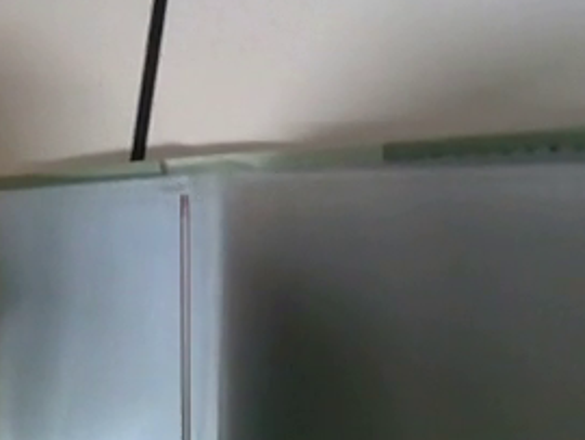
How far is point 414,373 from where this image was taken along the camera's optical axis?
122 millimetres

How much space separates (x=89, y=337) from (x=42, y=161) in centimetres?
4.2

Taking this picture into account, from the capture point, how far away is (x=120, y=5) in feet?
0.547

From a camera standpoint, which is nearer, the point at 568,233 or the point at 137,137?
the point at 568,233

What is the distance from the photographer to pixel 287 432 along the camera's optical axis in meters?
0.132

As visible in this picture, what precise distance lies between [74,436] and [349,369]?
0.064 m

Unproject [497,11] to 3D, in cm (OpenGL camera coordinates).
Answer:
(2.7, 2.8, -12.4)

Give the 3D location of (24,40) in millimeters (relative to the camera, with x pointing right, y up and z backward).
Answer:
(-58, 39, -183)

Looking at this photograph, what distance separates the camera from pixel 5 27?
0.188 metres

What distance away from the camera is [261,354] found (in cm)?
13.6

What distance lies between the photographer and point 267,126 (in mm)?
146

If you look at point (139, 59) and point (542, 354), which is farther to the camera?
point (139, 59)

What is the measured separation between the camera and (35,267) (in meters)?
0.172

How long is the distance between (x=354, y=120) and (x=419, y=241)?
0.024 metres

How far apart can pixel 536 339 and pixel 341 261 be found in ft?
0.099

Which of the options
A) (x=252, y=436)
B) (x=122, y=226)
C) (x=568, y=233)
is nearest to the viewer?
(x=568, y=233)

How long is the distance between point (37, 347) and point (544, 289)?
10.3cm

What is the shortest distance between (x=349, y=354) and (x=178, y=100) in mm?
58

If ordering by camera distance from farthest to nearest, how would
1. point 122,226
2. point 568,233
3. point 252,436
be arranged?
point 122,226, point 252,436, point 568,233

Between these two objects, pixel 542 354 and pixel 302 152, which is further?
pixel 302 152

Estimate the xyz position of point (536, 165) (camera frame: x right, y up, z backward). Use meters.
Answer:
(0.030, 0.007, -0.114)

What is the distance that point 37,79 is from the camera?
0.592 feet

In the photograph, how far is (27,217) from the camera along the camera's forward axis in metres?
0.176
